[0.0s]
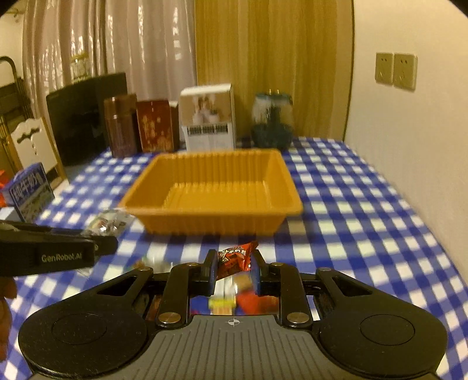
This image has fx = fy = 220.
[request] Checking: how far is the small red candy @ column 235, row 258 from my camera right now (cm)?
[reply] 14.4 centimeters
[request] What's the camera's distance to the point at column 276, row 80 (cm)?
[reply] 59.9 centimeters
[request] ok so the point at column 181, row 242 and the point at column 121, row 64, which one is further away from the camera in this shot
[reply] The point at column 121, row 64
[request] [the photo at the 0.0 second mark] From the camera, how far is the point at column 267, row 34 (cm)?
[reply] 51.1 centimeters
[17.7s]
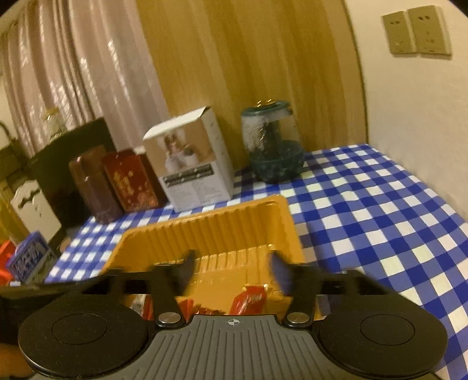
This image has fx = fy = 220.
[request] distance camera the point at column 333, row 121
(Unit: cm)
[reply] 50.2 centimeters
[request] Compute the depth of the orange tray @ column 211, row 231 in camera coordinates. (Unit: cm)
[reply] 32.3 centimeters
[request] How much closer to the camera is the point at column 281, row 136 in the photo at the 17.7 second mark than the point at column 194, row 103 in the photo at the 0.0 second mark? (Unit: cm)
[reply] 11.0 centimeters
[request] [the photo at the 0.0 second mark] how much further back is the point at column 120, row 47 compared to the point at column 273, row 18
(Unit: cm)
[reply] 66.5 centimeters
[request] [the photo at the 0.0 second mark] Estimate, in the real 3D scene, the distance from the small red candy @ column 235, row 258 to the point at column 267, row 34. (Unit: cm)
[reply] 66.7 centimeters
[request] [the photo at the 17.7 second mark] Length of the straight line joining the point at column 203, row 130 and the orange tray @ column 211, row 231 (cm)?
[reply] 18.6 centimeters
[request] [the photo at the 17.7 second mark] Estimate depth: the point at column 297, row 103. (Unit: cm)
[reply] 48.3 centimeters
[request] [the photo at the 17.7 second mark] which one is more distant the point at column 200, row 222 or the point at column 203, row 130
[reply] The point at column 203, row 130
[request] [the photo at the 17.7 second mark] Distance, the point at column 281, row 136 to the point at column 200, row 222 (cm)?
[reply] 22.9 centimeters
